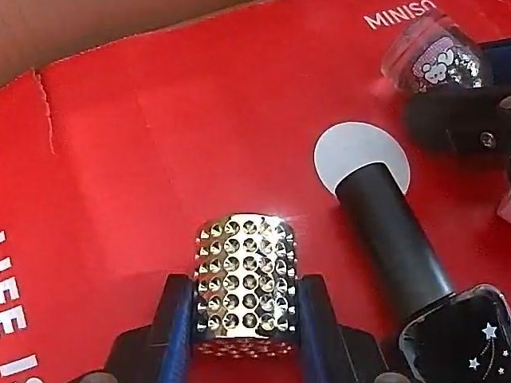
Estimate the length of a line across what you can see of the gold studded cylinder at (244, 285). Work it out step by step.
True span ≈ 2.3 cm
Edge pixels: (195, 285), (295, 285)
Span in the image = 295 − 195 = 100 px
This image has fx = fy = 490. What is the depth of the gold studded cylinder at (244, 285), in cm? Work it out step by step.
Depth = focal length × true span ÷ span in the image = 490 × 2.3 ÷ 100 = 11.3 cm
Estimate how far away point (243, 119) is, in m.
0.156
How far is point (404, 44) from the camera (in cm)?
14.9
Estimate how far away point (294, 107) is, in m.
0.160
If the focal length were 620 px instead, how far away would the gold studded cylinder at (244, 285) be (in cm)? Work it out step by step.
Depth = focal length × true span ÷ span in the image = 620 × 2.3 ÷ 100 = 14.3 cm
